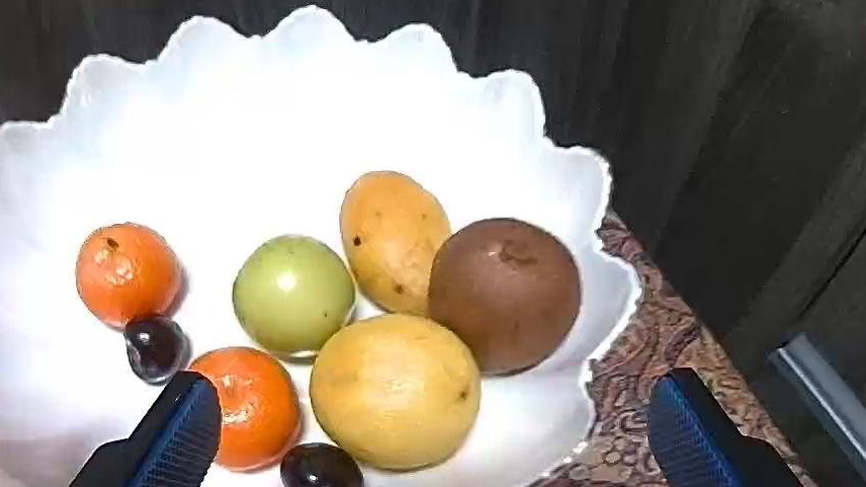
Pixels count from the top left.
<question>If this photo were flipped top-to-bottom, would the brown fruit seen at [506, 295] appear to the left or right of the green fruit seen at [293, 295]?</question>
<answer>Right.</answer>
<question>To set a cup down right next to the green fruit seen at [293, 295], which side of the image should it go on, left or right?</question>
<answer>Left.</answer>
<question>If the robot must leave behind whichever item appears nearer the top of the photo, which of the big yellow fruit seen at [397, 391] or the mango does it take?</question>
<answer>The big yellow fruit.</answer>
